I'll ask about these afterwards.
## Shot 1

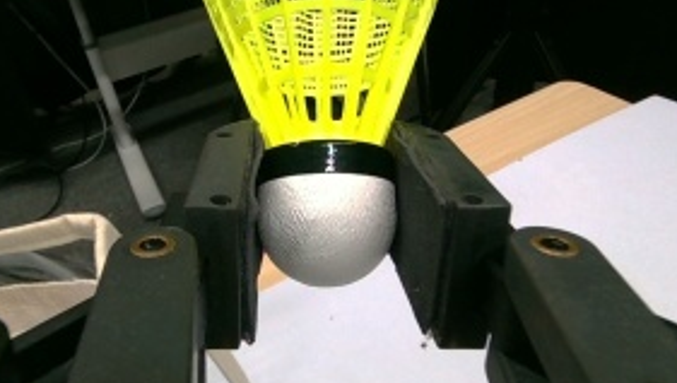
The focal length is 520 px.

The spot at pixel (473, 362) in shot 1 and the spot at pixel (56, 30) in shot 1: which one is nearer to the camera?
the spot at pixel (473, 362) in shot 1
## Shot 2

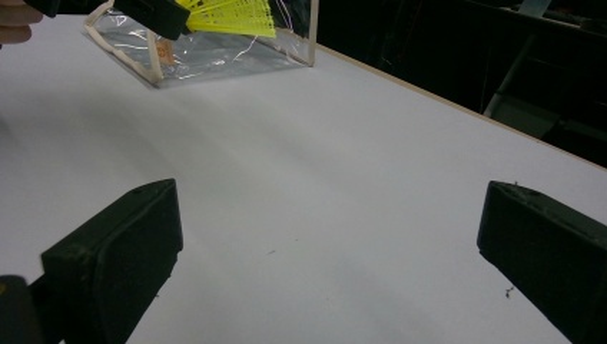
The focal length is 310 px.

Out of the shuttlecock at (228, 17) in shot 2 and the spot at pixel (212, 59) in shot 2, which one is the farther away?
the spot at pixel (212, 59) in shot 2
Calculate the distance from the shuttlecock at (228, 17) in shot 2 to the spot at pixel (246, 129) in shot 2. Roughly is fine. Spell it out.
eleven centimetres
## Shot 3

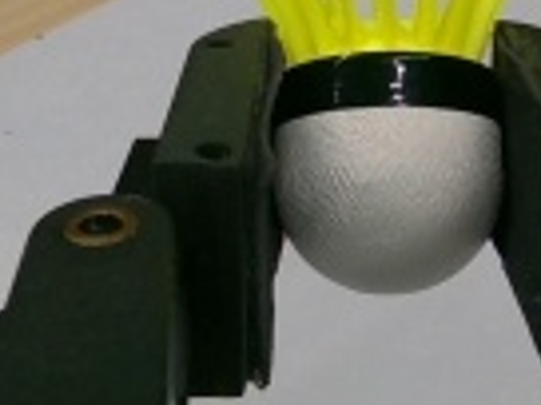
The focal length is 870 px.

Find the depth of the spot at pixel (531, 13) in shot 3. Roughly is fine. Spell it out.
thirty-five centimetres
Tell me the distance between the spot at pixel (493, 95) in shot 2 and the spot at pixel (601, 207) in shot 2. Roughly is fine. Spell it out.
one hundred sixty centimetres
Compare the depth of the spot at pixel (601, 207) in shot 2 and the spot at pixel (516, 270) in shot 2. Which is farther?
the spot at pixel (601, 207) in shot 2
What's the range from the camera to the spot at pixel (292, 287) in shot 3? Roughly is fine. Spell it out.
twenty-eight centimetres
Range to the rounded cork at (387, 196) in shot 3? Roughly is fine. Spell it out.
nine centimetres
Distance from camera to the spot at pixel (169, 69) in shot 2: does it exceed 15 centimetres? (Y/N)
Y
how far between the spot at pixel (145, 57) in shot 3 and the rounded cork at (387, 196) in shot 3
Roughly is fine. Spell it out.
twenty-nine centimetres
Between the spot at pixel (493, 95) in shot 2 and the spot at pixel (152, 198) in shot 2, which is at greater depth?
the spot at pixel (493, 95) in shot 2
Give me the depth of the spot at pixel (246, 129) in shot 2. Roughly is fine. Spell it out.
thirty centimetres
